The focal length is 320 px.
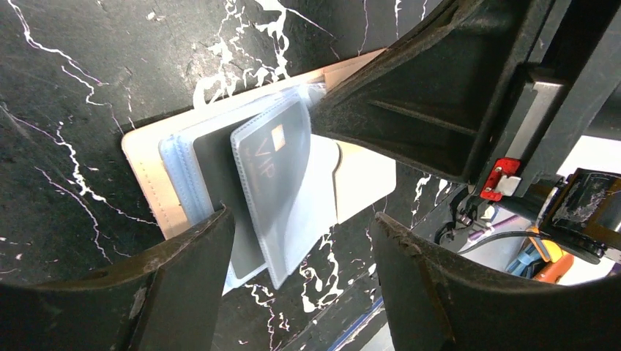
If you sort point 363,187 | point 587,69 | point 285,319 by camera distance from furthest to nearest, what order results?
point 285,319 > point 363,187 > point 587,69

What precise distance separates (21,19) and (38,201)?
60 mm

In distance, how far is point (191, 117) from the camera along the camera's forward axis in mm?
130

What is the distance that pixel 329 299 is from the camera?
0.27 m

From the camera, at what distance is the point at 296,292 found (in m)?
0.24

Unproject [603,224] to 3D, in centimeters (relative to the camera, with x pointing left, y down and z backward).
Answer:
(-28.7, 4.4, -30.1)

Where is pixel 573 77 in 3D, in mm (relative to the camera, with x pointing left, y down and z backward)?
(-81, -30, -94)

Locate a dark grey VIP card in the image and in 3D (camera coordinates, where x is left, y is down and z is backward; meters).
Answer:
[274, 164], at (0.014, -0.007, -0.152)

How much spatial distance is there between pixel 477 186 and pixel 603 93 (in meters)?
0.05

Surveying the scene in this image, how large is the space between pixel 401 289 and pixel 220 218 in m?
0.07

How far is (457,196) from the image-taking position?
35.1 centimetres

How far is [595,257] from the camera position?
12.32 inches

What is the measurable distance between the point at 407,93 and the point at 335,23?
0.06 metres

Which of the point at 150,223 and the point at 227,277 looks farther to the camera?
the point at 227,277

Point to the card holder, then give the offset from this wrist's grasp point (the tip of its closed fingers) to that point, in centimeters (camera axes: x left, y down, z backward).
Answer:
(146,170), offset (6.0, -2.1, 2.5)

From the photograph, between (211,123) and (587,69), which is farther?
(211,123)

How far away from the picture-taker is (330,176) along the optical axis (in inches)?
7.78

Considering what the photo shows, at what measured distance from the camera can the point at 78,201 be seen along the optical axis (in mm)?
120

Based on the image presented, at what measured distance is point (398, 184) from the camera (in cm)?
26.3
